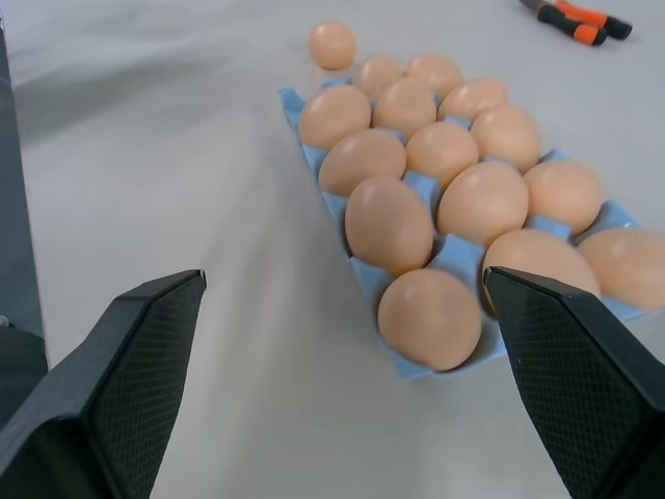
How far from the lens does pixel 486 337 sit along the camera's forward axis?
0.511ft

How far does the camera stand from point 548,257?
167 millimetres

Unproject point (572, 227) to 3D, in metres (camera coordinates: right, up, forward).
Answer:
(0.119, 0.010, 0.198)

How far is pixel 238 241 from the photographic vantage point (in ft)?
0.773

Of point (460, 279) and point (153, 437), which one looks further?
point (460, 279)

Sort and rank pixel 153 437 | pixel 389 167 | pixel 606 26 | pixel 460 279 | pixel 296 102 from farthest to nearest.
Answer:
pixel 606 26, pixel 296 102, pixel 389 167, pixel 460 279, pixel 153 437

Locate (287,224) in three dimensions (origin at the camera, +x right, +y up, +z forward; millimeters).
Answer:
(-24, 15, 246)

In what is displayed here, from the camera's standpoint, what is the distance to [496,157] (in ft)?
0.746

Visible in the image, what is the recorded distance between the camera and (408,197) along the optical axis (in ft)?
0.618

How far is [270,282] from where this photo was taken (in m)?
0.215

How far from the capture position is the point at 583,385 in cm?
6.6

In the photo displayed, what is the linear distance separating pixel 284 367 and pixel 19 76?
41.3 centimetres

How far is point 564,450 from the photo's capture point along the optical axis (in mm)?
70

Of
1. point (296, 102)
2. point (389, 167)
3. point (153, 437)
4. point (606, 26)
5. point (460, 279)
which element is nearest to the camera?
point (153, 437)

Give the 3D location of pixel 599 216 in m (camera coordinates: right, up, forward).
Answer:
(0.136, 0.016, 0.204)

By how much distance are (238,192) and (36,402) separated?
0.219 m

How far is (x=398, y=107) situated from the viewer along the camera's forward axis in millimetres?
255

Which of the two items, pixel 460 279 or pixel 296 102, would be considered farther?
pixel 296 102

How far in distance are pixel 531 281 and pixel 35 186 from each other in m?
0.310

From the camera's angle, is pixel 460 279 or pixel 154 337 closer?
pixel 154 337

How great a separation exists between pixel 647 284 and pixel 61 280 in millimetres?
280

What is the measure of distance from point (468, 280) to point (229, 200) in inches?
6.16

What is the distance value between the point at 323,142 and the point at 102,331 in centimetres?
19.0
